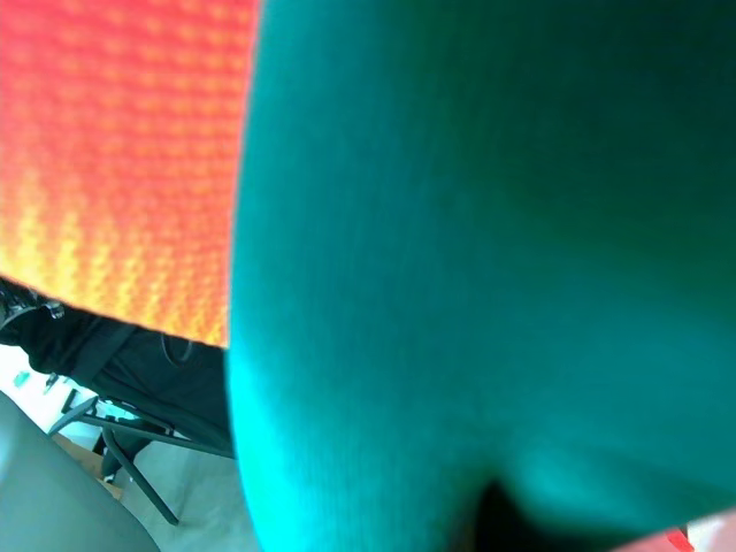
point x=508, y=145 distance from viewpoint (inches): 2
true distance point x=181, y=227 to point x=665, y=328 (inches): 3
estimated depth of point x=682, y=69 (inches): 2
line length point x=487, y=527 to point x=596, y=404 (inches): 1
